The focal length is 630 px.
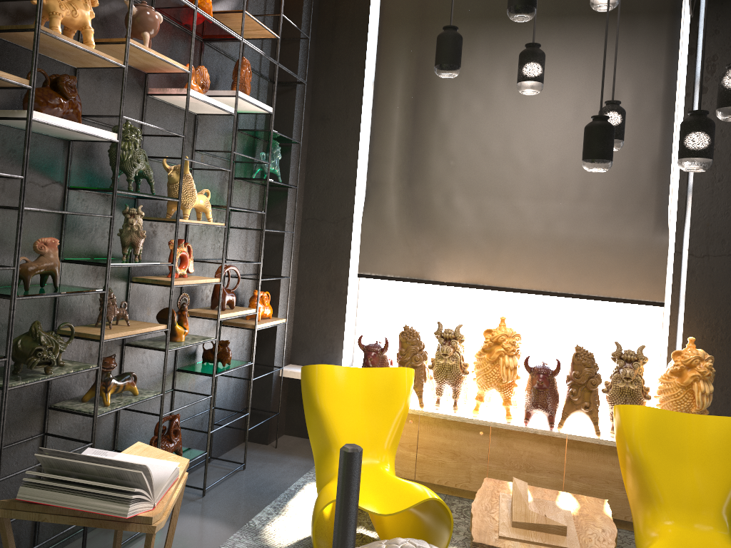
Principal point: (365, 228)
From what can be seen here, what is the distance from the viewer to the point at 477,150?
465 cm

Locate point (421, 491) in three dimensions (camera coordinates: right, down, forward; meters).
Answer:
(0.27, 1.25, 2.99)

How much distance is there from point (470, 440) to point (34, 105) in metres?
3.07

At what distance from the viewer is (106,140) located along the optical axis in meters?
2.84

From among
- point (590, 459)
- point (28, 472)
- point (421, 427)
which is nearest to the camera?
point (28, 472)

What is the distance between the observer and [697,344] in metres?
3.98

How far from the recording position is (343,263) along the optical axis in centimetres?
493

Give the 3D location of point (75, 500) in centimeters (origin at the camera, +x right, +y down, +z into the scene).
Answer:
(-97, 91, 211)

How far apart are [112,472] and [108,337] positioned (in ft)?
2.62

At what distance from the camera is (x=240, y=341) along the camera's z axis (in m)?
4.61

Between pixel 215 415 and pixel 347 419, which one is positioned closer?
pixel 347 419

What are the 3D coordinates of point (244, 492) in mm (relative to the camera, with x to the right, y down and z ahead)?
(-738, 1613, 3849)

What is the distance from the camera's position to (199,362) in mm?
4093

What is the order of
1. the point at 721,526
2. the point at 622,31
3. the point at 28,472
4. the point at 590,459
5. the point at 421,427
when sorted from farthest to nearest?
the point at 622,31 → the point at 421,427 → the point at 590,459 → the point at 721,526 → the point at 28,472

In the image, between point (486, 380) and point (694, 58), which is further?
point (694, 58)

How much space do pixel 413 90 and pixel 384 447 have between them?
2.66 m

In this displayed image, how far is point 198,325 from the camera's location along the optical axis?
405cm

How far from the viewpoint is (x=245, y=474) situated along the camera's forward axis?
13.6 ft

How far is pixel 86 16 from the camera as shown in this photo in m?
2.68

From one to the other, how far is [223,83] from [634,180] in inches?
112

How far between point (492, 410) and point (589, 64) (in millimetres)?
2492

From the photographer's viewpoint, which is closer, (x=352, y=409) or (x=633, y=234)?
(x=352, y=409)

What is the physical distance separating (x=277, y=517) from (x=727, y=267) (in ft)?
10.2
